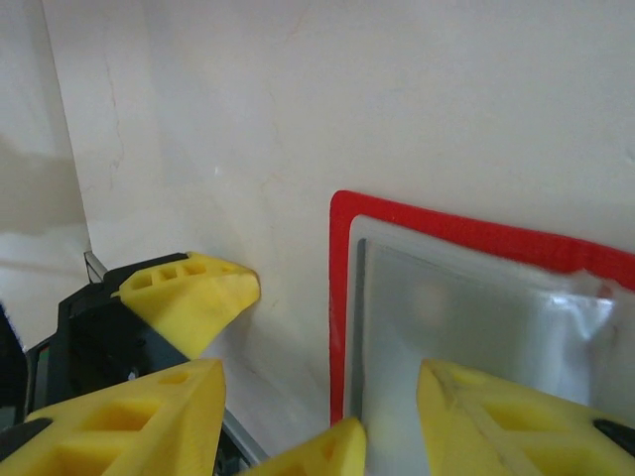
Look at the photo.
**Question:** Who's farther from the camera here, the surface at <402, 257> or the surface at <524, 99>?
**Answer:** surface at <402, 257>

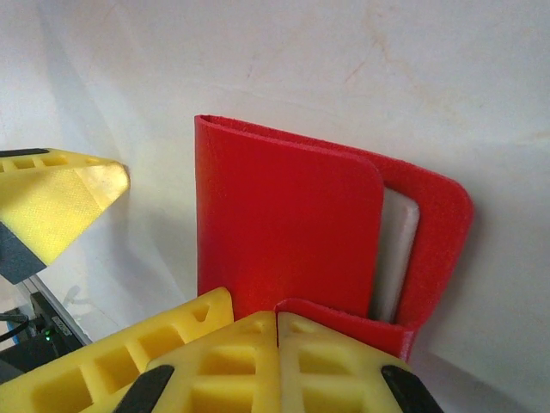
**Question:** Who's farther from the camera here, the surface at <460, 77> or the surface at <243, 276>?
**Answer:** surface at <243, 276>

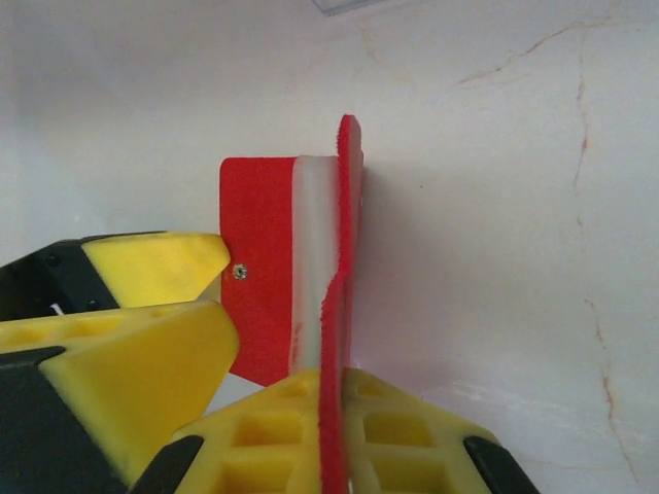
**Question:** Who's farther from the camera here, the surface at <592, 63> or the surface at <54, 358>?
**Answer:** surface at <592, 63>

